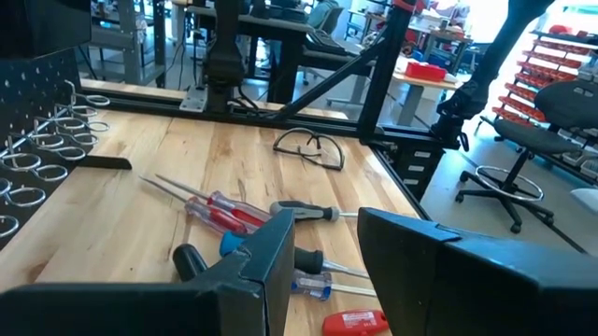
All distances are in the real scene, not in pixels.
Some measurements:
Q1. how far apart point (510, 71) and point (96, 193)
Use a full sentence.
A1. A straight line from point (510, 71) to point (96, 193) would be 14 ft long.

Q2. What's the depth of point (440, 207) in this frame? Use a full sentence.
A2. The estimated depth of point (440, 207) from the camera is 7 ft.

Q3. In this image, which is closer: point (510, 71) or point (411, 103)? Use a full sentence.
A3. Point (510, 71) and point (411, 103) differ in depth, and the closer of them is point (411, 103).

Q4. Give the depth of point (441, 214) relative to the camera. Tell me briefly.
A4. The distance between the lens and point (441, 214) is 7 ft.

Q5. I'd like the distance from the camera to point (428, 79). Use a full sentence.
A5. Seen from the camera, point (428, 79) lies at a depth of 7 ft.

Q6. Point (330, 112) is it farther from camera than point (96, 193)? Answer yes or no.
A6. Yes.

